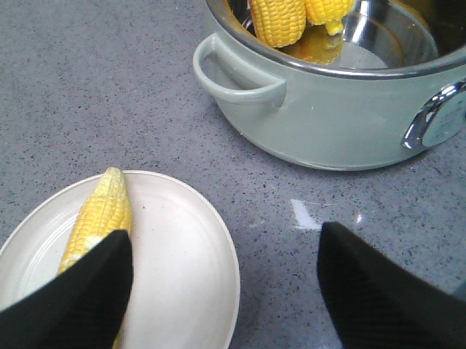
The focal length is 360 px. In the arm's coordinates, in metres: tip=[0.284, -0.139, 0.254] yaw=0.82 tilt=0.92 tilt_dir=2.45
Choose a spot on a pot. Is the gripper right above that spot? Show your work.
Pot: at (371, 105)
Spot straight below the gripper: (237, 315)
Error right in the picture ≈ 0.092 m
Error up in the picture ≈ 0.116 m
Picture right, in the arm's axes = (cos(yaw), sin(yaw)) = (cos(0.82), sin(0.82)) = (0.682, 0.731)
Picture up, in the arm's axes = (-sin(yaw), cos(yaw)) = (-0.731, 0.682)
Move = error right * picture right + error up * picture up = 0.092 * (0.682, 0.731) + 0.116 * (-0.731, 0.682) = (-0.022, 0.146) m
Target = tip + move = (0.284, -0.139) + (-0.022, 0.146) = (0.262, 0.007) m
Distance to move = sqrt((-0.022)^2 + 0.146^2) = 0.148 m
Lined up (within 0.02 m)? 0.148 >= 0.02, so no
